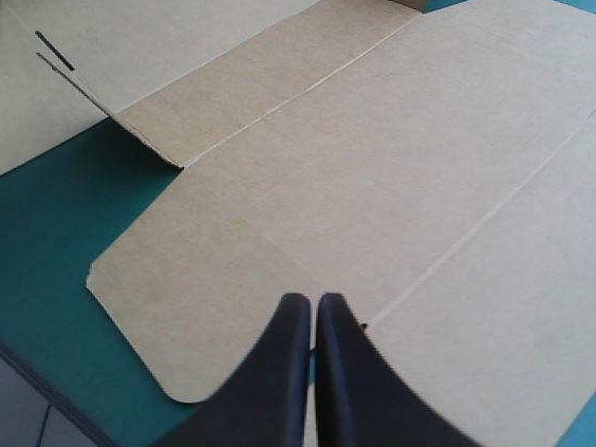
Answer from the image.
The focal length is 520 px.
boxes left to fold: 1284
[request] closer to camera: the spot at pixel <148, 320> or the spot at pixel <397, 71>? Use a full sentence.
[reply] The spot at pixel <148, 320> and the spot at pixel <397, 71> differ in depth, and the closer of them is the spot at pixel <148, 320>.
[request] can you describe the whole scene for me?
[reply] a large sheet of plain tan cardboard with crease lines lies on a dark green and blue surface, with one part of it folded up near the upper left. dark gripper fingers poke in from the bottom edge, close to a slot in the cardboard. there's a pale area in the top left corner and a bit of grey in the bottom left.
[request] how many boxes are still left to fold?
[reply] there are 1284 boxes left to fold.
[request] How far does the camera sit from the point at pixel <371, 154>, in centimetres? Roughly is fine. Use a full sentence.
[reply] Relative to the camera, the point at pixel <371, 154> sits at a depth of 37 cm.
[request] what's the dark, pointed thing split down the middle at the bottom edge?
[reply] that's the gripper, with its two fingers nearly together.
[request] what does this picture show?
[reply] it shows a creased, flattened piece of brown cardboard on a green-blue surface, seen from just above a dark gripper.
